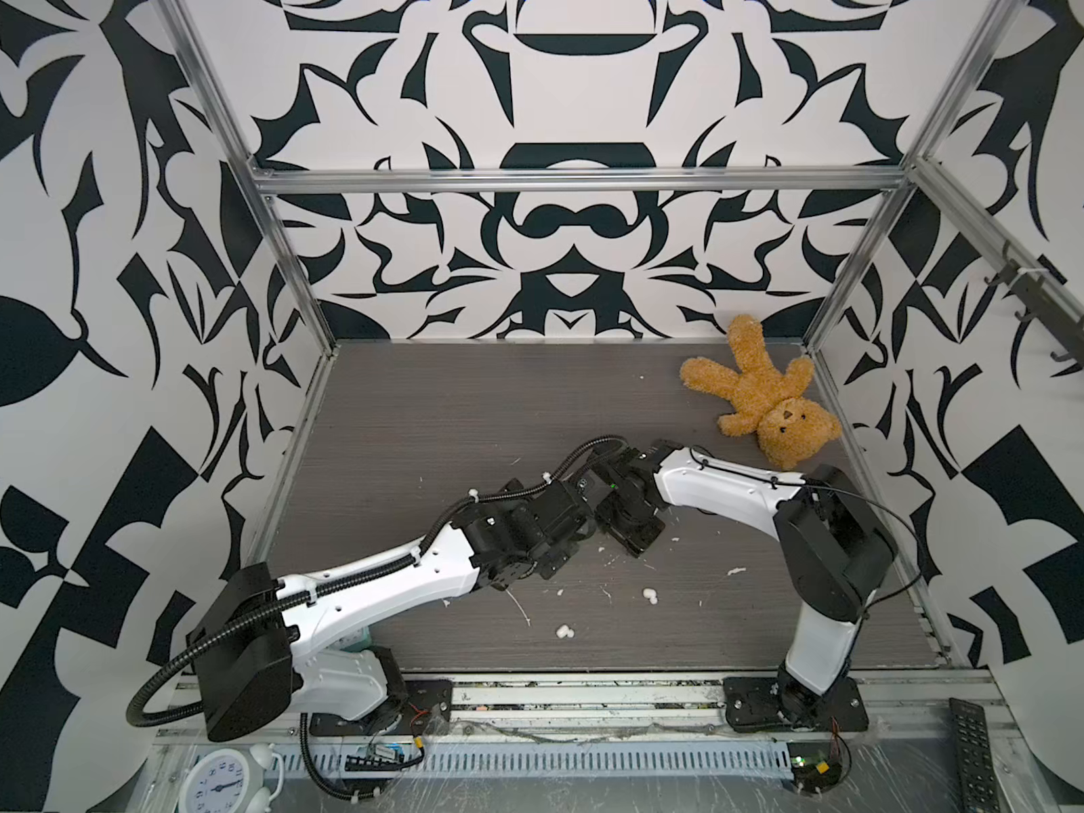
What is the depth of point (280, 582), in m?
0.441
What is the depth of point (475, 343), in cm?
127.0
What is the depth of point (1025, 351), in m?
0.738
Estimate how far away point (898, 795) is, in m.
0.694
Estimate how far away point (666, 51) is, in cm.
80.8
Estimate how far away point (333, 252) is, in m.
1.089
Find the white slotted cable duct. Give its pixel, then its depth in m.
(704, 758), 0.723 m
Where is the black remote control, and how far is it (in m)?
(978, 793), 0.686 m
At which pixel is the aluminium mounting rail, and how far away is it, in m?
(528, 704), 0.772 m
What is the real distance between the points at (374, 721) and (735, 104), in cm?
107.6
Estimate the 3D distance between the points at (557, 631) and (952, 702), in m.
0.581
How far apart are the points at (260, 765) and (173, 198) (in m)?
0.820
